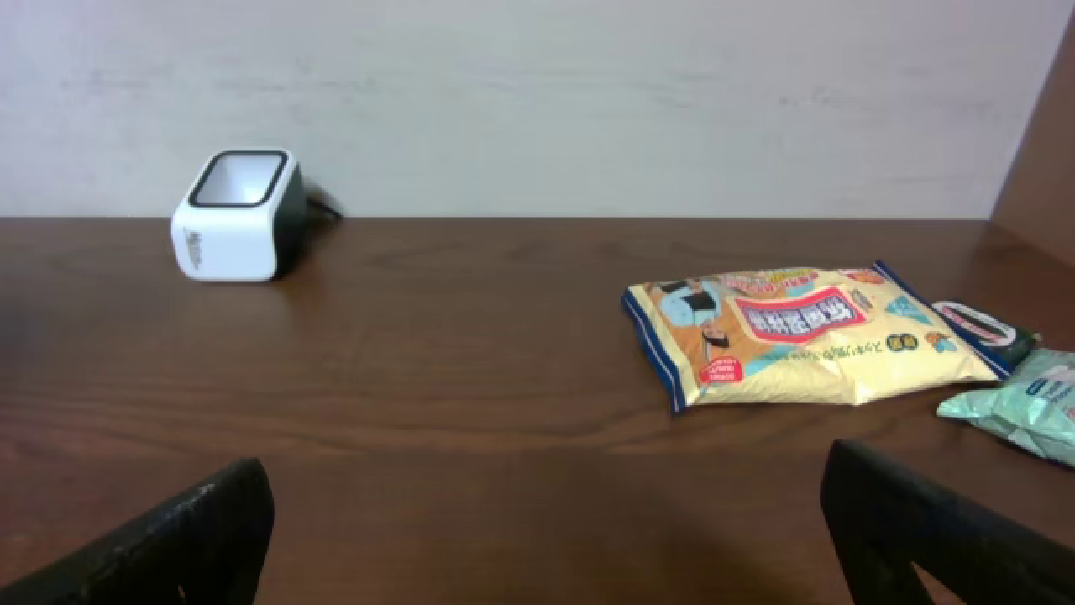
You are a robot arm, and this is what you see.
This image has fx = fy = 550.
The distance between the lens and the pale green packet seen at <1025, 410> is 13 inches.
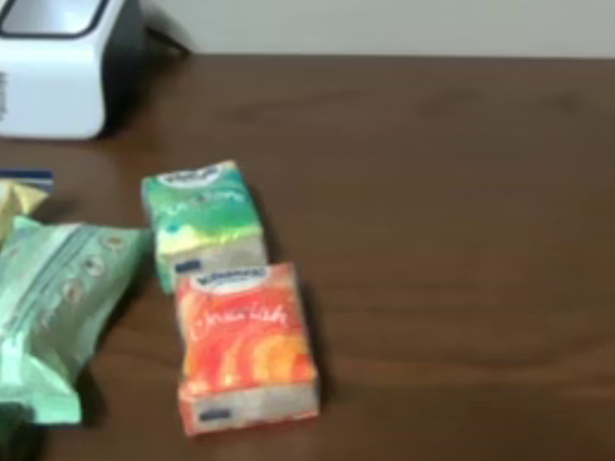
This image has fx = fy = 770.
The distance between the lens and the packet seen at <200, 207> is 15 inches.
